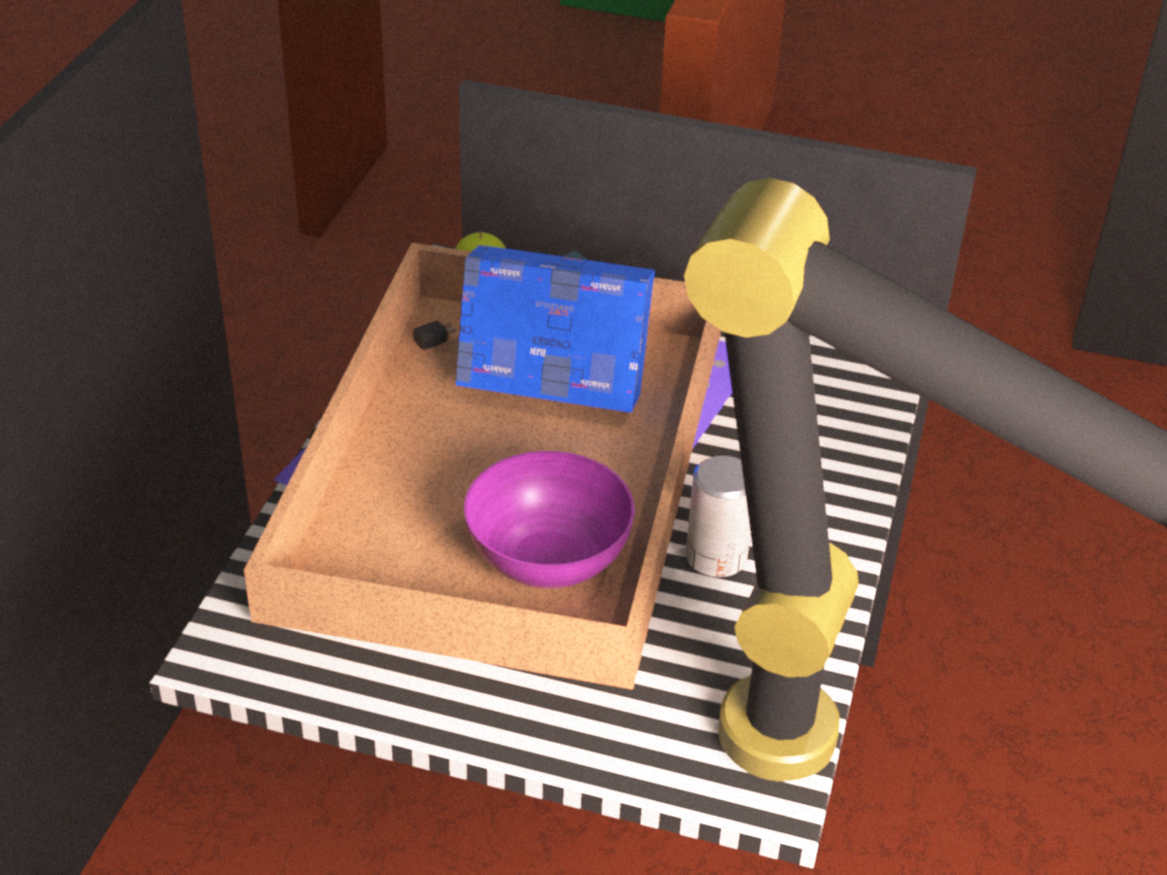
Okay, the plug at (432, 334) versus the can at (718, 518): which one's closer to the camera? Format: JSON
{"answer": "can"}

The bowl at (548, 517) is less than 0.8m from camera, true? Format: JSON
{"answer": false}

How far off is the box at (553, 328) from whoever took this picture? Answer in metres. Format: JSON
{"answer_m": 1.98}

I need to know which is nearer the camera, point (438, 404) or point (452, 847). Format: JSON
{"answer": "point (438, 404)"}

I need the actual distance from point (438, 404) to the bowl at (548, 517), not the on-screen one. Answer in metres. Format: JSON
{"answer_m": 0.24}

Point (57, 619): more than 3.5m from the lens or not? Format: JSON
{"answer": false}

